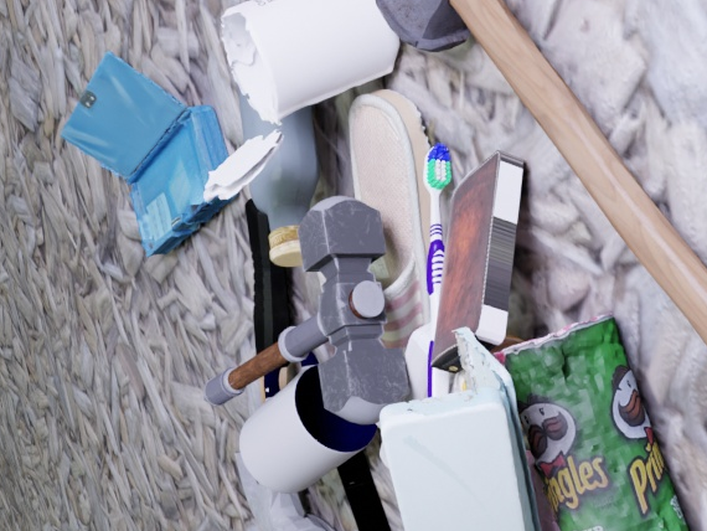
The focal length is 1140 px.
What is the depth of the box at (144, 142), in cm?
112.1
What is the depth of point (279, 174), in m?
0.837
